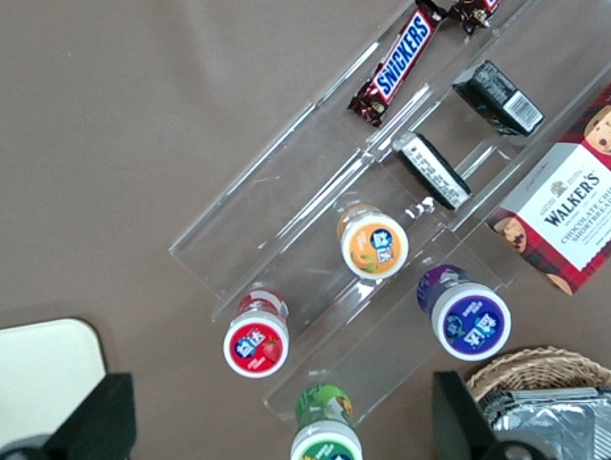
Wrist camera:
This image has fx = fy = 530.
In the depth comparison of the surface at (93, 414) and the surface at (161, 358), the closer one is the surface at (93, 414).
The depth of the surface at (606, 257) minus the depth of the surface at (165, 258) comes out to -16.7 centimeters.
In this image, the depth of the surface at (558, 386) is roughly 57.4 centimeters.
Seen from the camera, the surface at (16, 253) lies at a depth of 58.4 centimeters.
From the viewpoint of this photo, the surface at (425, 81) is 55.0 centimeters away.
